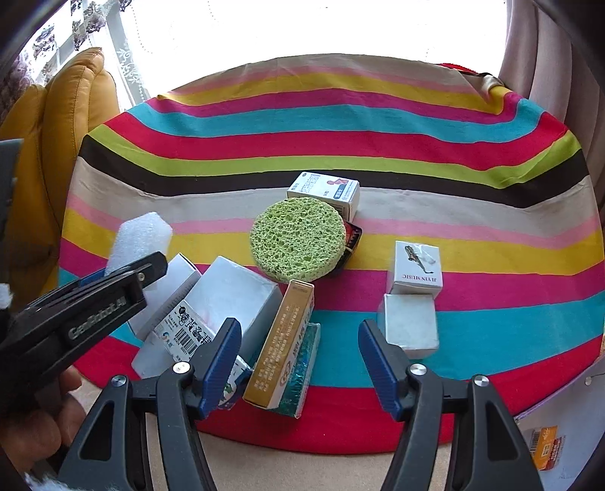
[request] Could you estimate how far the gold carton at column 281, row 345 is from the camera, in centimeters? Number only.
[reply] 12.2
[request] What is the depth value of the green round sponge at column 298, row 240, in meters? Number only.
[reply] 0.180
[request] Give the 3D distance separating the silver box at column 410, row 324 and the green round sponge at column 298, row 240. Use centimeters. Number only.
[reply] 10.4
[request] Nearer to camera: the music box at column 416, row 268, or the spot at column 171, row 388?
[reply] spot at column 171, row 388
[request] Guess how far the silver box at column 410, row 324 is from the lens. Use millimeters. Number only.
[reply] 142
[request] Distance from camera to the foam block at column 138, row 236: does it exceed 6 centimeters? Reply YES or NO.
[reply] YES
